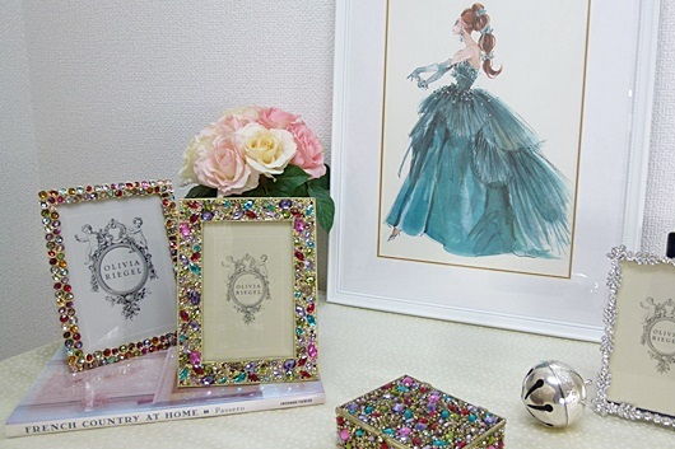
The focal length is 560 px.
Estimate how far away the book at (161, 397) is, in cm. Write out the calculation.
Edge pixels: (10, 414), (322, 383)
Physical size ≈ 36.8 cm
Size in the image = sqrt((322 - 10)^2 + (414 - 383)^2) = 314 px
Depth = focal length * physical size / size in the image = 560 * 36.8 / 314 = 65.6 cm
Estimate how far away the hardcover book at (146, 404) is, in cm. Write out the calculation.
Edge pixels: (6, 420), (323, 388)
Physical size ≈ 37.4 cm
Size in the image = sqrt((323 - 6)^2 + (420 - 388)^2) = 319 px
Depth = focal length * physical size / size in the image = 560 * 37.4 / 319 = 65.7 cm
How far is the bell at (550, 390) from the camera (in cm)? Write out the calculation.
Edge pixels: (554, 360), (554, 428)
Physical size ≈ 6.7 cm
Size in the image = 428 - 360 = 68 px
Depth = focal length * physical size / size in the image = 560 * 6.7 / 68 = 55.2 cm
